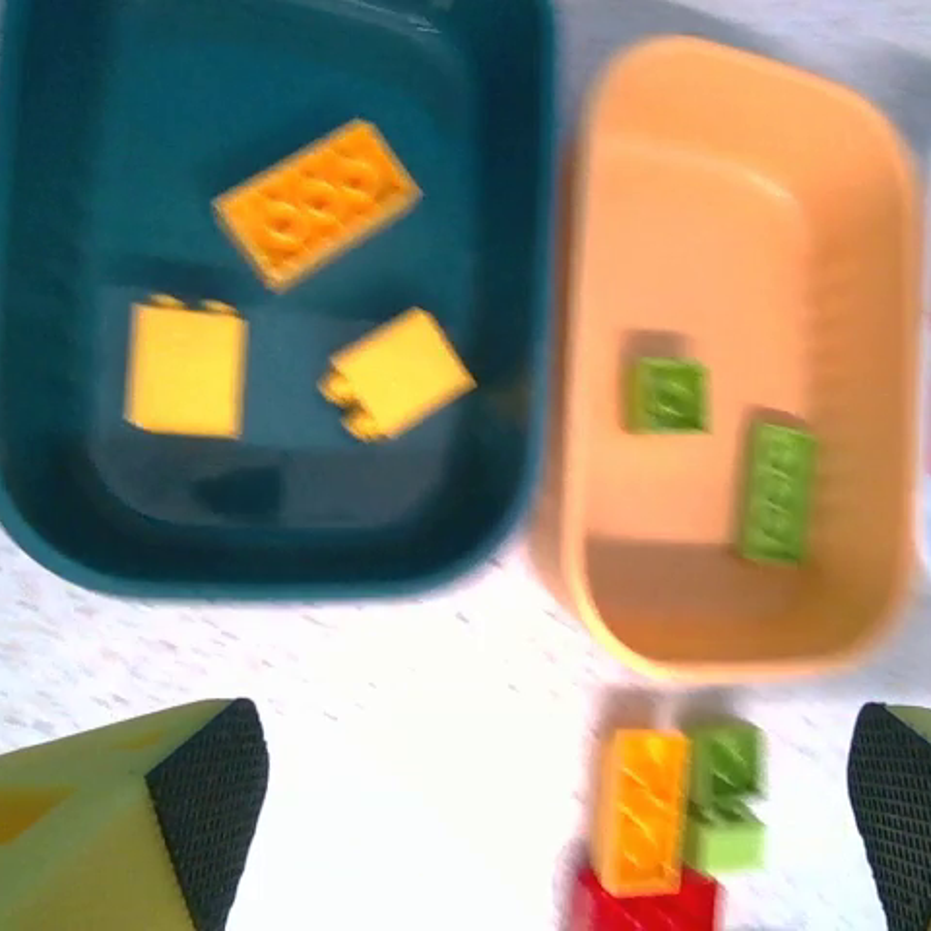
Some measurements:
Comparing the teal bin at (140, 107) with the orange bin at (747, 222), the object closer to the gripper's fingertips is the teal bin.
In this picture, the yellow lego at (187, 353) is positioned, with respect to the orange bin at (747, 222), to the left.
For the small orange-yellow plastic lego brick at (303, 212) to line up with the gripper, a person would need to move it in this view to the right.
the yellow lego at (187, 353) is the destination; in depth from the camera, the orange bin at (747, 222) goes closer
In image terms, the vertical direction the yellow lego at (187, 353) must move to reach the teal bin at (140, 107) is up.
